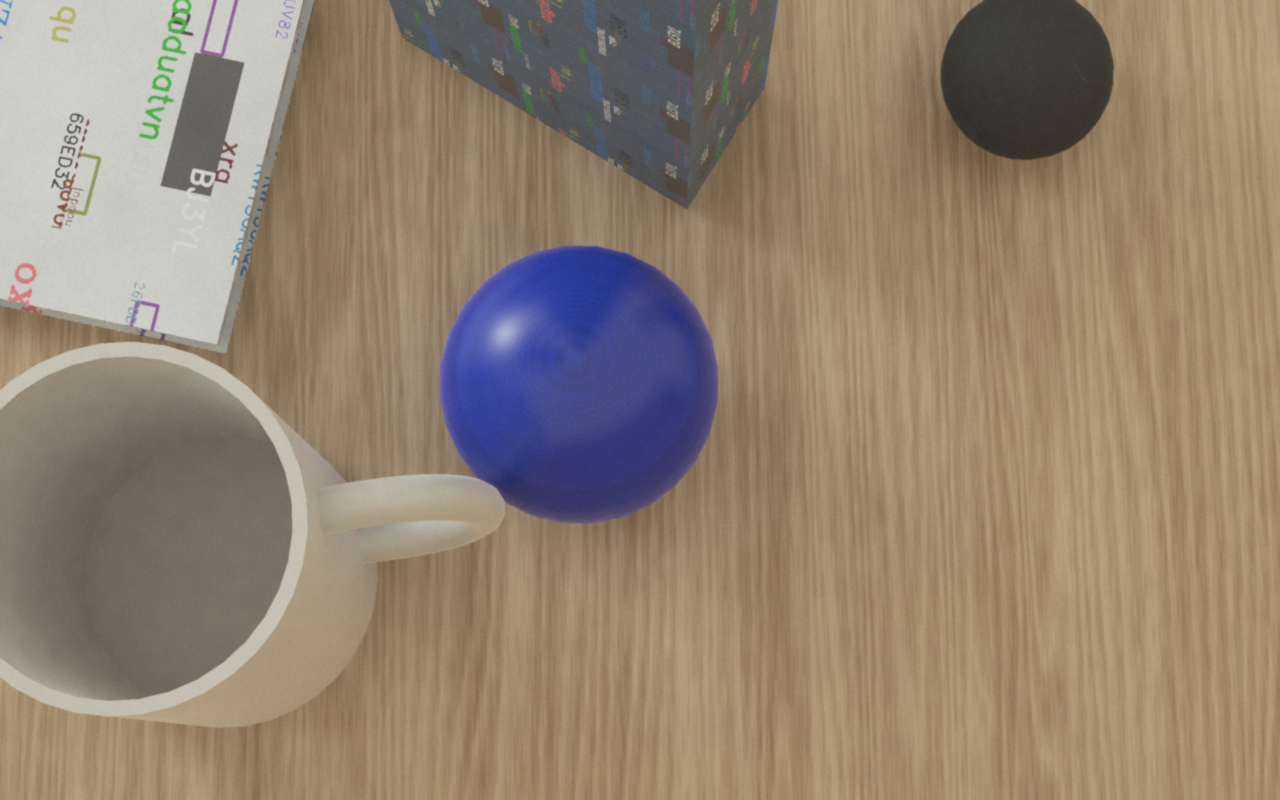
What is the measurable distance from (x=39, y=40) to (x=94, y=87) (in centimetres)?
1.9

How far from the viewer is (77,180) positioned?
1.856 ft

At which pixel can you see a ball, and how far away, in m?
[579,384], 0.502 m

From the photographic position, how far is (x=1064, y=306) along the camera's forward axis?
57.1cm

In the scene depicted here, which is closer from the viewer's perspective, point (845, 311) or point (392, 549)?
point (392, 549)

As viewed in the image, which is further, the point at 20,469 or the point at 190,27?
the point at 190,27

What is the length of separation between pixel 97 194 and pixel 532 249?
11.1cm

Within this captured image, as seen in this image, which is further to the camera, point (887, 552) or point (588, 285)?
point (887, 552)

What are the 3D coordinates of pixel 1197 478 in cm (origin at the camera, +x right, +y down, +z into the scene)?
(14.1, 2.0, 56.4)

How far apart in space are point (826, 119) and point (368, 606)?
0.172m

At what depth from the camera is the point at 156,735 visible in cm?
55.5

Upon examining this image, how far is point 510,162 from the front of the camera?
579 millimetres

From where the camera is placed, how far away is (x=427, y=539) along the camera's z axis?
1.738 feet

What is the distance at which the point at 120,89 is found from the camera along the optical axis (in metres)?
0.569

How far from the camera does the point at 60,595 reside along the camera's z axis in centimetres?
53.1

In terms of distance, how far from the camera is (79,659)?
0.518m

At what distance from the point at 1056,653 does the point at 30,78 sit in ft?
0.976

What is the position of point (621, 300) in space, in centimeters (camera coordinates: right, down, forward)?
(-0.4, -2.3, 51.0)
